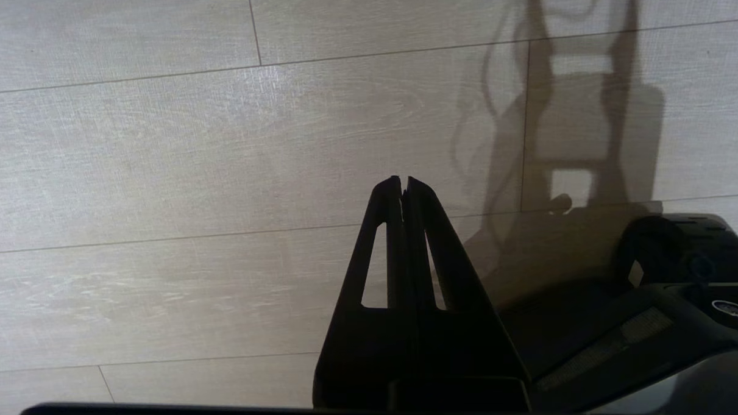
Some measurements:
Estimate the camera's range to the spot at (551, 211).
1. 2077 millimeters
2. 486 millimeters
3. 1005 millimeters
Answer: 2
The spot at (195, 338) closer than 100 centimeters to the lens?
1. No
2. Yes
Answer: 2
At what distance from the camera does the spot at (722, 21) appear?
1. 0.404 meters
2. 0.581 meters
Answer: 1
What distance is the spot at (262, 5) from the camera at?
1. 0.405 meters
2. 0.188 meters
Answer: 1
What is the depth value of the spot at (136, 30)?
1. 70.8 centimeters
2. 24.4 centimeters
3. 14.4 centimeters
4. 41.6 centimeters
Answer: 4
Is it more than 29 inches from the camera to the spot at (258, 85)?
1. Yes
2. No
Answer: 2
